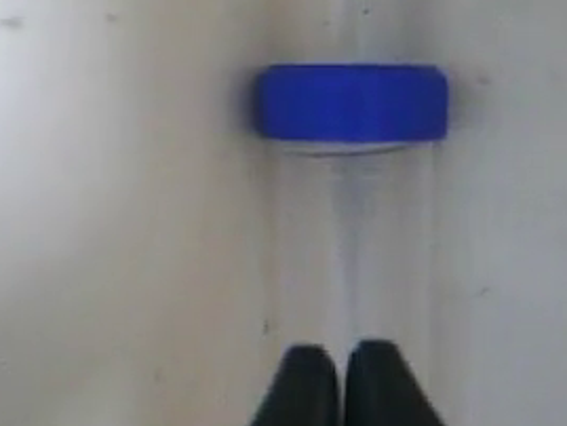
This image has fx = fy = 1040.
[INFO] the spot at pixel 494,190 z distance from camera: 18.4 centimetres
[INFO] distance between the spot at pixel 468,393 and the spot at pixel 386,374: 8.8 centimetres
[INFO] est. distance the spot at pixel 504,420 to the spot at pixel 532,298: 2.3 centimetres
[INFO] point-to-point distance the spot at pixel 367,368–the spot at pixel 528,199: 8.1 centimetres
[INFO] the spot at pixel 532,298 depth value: 18.4 centimetres
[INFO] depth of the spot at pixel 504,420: 19.0 centimetres
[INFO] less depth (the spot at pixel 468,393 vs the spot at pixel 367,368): The spot at pixel 367,368
